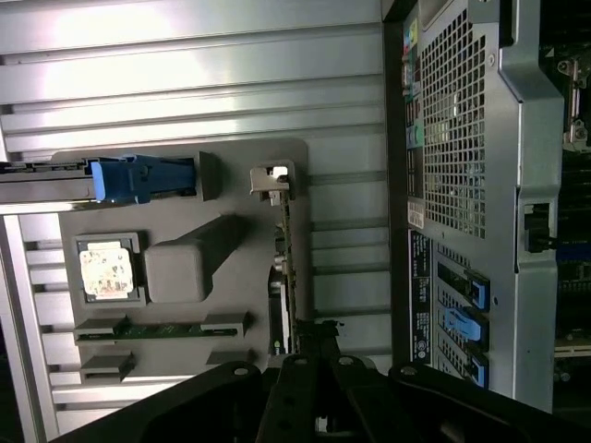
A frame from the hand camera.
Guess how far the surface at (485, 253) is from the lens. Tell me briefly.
About 172 mm from the camera.

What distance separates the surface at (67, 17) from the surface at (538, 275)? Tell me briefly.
They're about 377 mm apart.

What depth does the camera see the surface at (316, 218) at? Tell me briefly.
It's 316 mm away.

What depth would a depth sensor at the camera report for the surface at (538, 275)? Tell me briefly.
146 mm from the camera.

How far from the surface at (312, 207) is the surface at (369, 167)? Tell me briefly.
The distance is about 59 mm.

